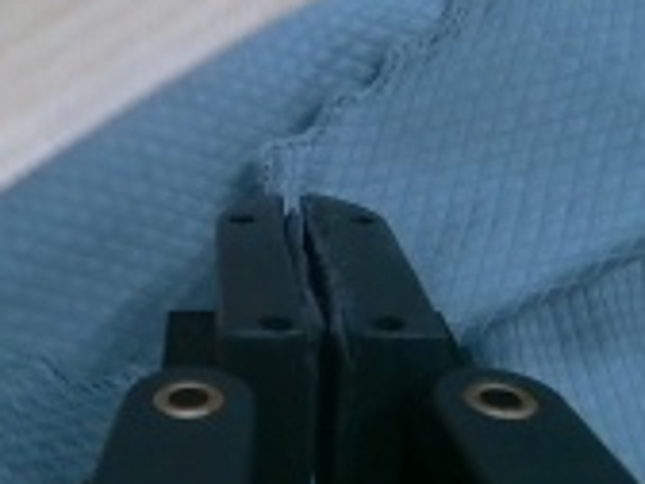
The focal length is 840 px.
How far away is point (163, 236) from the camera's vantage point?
0.362 ft

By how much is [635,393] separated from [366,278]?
0.05 meters

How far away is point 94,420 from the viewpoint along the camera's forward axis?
99 millimetres

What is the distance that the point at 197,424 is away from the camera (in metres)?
0.07

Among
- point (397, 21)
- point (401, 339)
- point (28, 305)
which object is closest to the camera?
point (401, 339)

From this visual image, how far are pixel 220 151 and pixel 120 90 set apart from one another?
0.04 m

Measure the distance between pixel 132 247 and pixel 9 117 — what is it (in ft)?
0.16

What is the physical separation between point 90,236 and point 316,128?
0.117ft

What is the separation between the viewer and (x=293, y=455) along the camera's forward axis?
0.251 ft

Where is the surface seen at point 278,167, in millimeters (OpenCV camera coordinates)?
(-6, -10, 116)

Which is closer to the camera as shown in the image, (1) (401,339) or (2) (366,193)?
(1) (401,339)

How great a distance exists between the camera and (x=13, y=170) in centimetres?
13.4

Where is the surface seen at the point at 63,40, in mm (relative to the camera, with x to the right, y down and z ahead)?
(-48, -37, 149)

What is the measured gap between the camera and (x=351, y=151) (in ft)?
0.38

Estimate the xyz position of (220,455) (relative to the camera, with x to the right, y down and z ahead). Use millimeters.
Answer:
(-8, 16, 64)

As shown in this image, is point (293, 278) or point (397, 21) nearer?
point (293, 278)

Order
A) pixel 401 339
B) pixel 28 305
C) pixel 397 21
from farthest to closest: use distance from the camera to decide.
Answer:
pixel 397 21 → pixel 28 305 → pixel 401 339

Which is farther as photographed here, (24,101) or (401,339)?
(24,101)

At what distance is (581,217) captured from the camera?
0.11m

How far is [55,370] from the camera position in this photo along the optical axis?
101 millimetres

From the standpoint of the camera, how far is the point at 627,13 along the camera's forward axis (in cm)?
11.9
